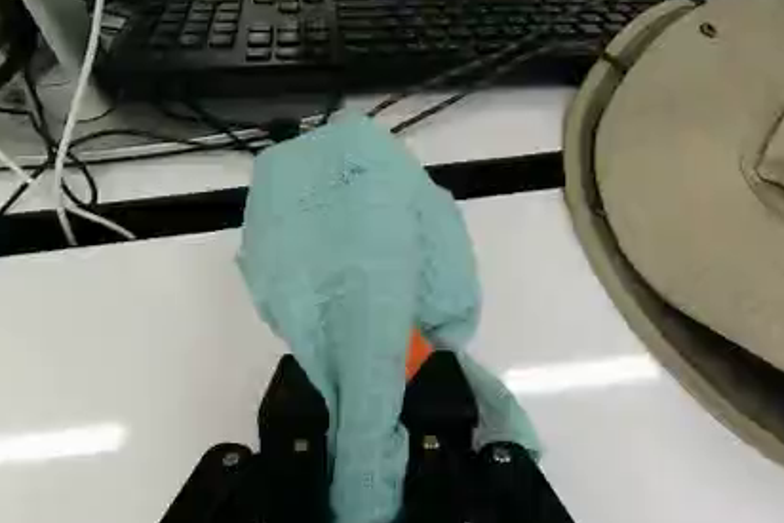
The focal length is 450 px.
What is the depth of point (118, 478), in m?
0.18
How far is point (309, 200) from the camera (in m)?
0.14
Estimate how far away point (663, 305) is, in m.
0.22
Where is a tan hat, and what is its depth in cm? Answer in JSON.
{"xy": [760, 206], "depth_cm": 22.9}
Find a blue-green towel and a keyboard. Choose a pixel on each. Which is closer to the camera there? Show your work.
Blue-green towel: pixel (354, 259), depth ≈ 12.2 cm
Keyboard: pixel (354, 40), depth ≈ 30.1 cm
Depths: 12.2 < 30.1
Closer: blue-green towel
